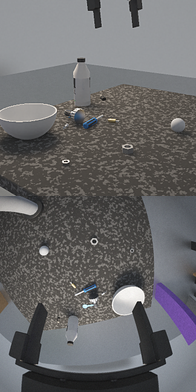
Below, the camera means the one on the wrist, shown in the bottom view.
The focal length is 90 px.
My fingers vs the plug at (73, 285): how far apart, left to right? A rough figure will do. Don't use digits.
Left by seventy-five millimetres.
how far is the ball away from the gripper tips
A rough figure will do. Don't use digits.
Three hundred twelve millimetres.
how far ahead along the gripper direction is the nut at (94, 239)
A rough figure will do. Don't use digits.
Two hundred ninety-three millimetres.
Would the bolt at (94, 298) remain out ahead of the end effector after it moves 490 millimetres forward? Yes or no?
No.
What is the fingertip distance to the screwdriver? A rough figure will do. Don't use digits.
Three hundred six millimetres.
Question for the scene: gripper goes 110 millimetres ahead in its facing direction — is the key still beyond it? Yes or no?
Yes.
